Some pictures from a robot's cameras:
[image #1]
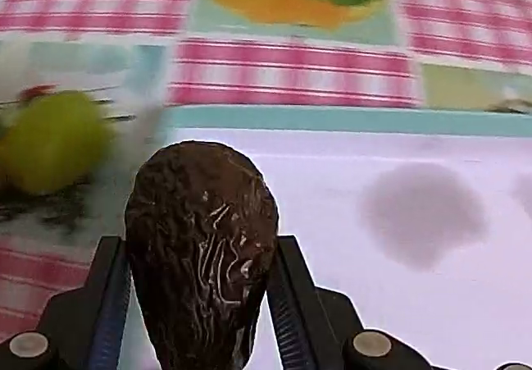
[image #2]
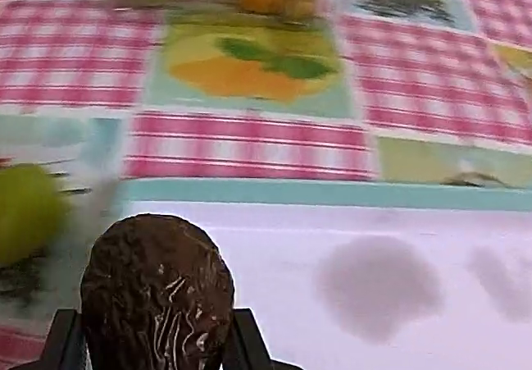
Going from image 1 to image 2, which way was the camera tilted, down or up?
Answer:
Up.
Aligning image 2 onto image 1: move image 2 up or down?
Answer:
Up.
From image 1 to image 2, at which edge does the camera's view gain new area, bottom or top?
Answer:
Top.
